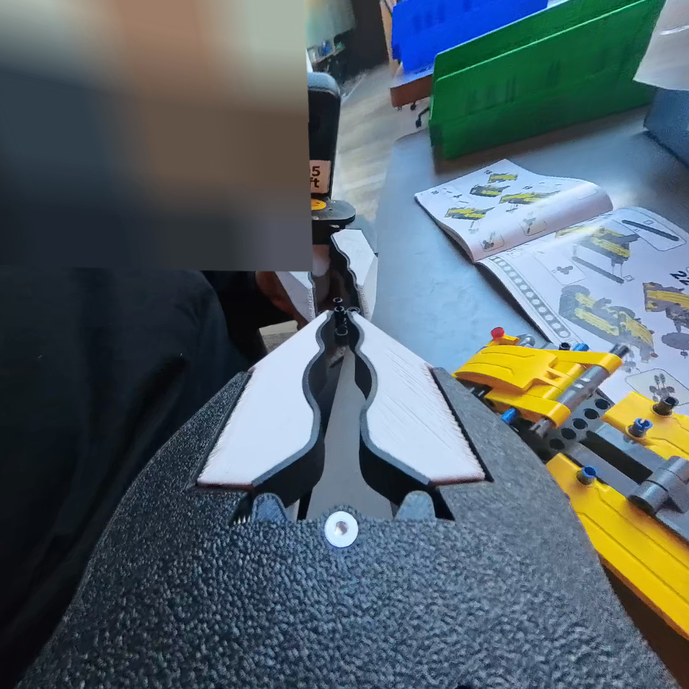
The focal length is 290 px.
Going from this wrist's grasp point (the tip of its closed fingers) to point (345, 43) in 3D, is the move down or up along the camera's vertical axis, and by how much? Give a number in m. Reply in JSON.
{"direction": "up", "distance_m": 5.115}

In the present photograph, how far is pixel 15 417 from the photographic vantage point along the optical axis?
0.522 ft

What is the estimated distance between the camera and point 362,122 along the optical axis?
3.910 m

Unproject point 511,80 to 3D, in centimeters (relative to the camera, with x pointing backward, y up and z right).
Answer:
(-36.3, 33.1, 21.0)

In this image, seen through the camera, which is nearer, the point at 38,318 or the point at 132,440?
the point at 38,318

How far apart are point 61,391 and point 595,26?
0.592 metres

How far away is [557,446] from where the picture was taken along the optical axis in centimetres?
14.3

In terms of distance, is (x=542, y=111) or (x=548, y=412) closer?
(x=548, y=412)

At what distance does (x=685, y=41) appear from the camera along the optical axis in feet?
0.729

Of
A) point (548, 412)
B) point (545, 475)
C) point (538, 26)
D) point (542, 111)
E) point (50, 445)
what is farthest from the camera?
point (538, 26)

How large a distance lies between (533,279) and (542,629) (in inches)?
9.51

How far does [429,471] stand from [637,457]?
0.118 m

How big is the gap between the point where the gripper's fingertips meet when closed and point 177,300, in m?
0.168

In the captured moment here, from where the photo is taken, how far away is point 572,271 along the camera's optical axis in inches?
8.76

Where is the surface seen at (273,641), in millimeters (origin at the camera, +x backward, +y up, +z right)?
(-40, -41, -10)

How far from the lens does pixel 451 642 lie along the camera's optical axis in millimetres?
40

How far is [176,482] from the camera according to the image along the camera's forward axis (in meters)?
0.063

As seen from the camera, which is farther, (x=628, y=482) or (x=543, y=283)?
(x=543, y=283)

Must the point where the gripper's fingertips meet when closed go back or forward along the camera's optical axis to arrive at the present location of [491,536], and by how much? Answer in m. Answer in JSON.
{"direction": "back", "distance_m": 0.099}

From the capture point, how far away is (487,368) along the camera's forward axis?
5.96 inches

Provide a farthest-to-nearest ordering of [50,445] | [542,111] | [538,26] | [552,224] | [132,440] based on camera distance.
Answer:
[538,26], [542,111], [552,224], [132,440], [50,445]

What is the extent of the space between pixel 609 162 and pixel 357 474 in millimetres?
415

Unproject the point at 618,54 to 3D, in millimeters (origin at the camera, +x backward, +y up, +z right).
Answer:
(-331, 333, 314)

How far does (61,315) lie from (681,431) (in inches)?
11.82

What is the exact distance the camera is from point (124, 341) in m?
0.191

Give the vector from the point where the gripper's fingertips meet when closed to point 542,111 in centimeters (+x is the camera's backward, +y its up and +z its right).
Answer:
(-23.1, 29.6, 26.4)

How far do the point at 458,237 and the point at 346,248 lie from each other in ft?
0.520
